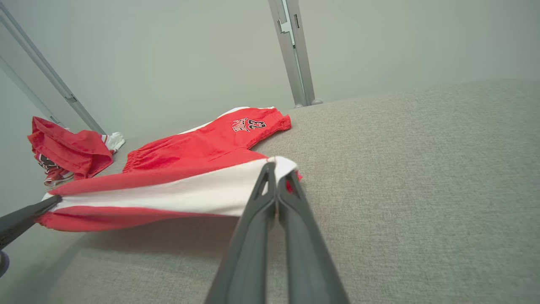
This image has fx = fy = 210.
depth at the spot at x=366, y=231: 16.7 centimetres.
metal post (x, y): x=293, y=54
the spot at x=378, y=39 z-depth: 51.8 centimetres.
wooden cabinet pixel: No wooden cabinet visible.
